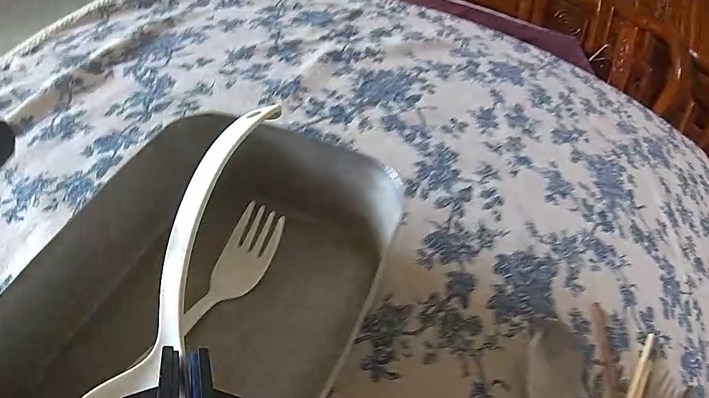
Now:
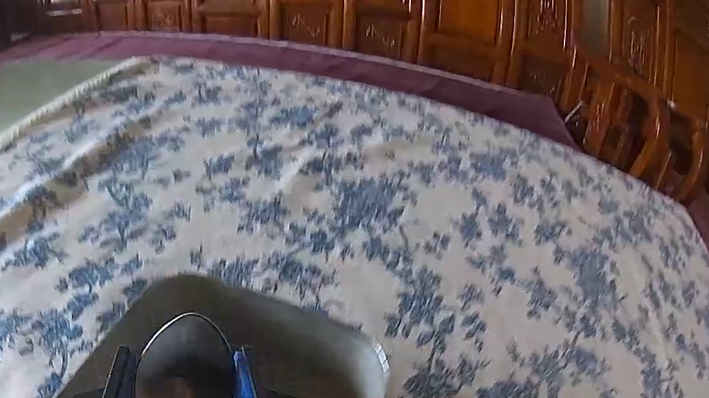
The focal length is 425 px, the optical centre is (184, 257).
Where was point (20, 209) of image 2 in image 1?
[48, 94]
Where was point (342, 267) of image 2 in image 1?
[360, 136]
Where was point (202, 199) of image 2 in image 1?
[224, 79]
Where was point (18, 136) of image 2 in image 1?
[45, 40]
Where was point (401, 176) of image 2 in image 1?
[419, 71]
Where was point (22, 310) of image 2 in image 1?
[48, 174]
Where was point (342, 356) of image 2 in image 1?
[359, 191]
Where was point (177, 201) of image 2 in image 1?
[200, 80]
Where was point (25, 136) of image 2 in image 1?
[51, 39]
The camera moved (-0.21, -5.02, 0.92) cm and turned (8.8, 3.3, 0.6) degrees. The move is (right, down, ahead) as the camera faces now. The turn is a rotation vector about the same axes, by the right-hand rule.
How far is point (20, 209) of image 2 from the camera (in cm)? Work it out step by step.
Match in image 1: (48, 94)
Lens distortion: too large to triangulate
Depth by eye ~ 35.7 cm
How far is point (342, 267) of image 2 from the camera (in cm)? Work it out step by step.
Match in image 1: (360, 136)
Lens distortion: too large to triangulate
Depth by eye ~ 28.0 cm
